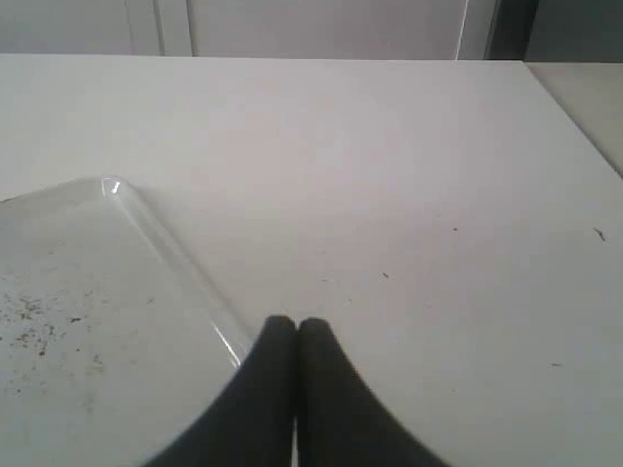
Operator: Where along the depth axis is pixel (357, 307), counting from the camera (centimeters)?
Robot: Approx. 34.6 cm.
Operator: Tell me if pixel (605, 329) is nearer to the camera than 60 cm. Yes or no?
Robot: Yes.
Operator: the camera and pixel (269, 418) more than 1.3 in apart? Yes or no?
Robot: Yes.
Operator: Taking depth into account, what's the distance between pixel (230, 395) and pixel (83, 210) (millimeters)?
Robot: Approx. 372 mm.
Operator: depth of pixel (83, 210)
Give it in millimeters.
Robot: Approx. 417 mm.
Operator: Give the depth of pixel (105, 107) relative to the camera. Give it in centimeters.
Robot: Approx. 56.3 cm.
